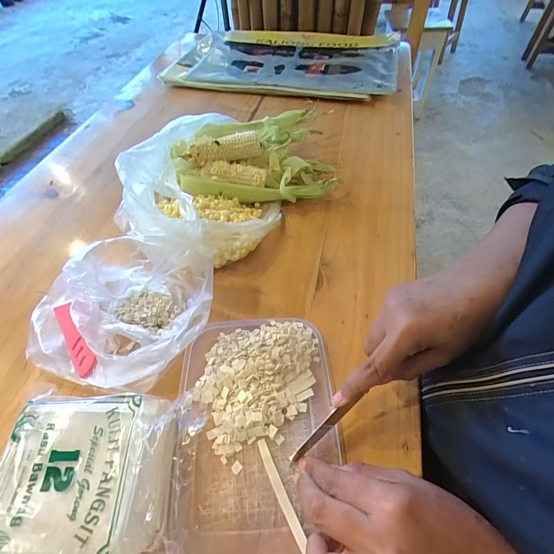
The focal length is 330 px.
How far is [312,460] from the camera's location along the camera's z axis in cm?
25.6

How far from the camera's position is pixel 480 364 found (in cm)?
25.4

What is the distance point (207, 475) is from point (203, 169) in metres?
0.35

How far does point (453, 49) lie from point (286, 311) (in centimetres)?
266.6

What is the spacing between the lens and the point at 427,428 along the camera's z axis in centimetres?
29.4

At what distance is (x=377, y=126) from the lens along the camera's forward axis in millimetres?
575

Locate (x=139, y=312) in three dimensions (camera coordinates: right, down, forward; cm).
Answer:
(-14.6, 3.8, 35.6)

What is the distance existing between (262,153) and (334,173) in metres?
0.11

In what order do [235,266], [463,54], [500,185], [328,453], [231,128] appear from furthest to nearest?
[463,54] → [500,185] → [231,128] → [235,266] → [328,453]

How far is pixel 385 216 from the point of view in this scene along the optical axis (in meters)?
0.45

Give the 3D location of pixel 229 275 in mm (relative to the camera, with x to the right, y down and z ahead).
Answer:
(-55, -2, 393)

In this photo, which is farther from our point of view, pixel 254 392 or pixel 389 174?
pixel 389 174

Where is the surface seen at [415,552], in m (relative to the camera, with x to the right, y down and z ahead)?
(0.078, 0.155, 0.186)

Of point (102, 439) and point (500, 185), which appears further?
point (500, 185)

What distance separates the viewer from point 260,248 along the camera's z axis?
41.6 cm

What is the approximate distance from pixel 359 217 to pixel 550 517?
34.6cm

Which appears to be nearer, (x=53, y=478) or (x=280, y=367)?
(x=53, y=478)

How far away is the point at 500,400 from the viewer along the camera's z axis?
9.06 inches

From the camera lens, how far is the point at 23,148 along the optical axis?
1.84m

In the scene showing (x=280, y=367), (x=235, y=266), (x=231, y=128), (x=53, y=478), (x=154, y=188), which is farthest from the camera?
(x=231, y=128)

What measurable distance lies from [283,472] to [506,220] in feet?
1.01

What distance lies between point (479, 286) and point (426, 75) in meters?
1.89

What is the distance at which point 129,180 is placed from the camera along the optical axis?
339mm
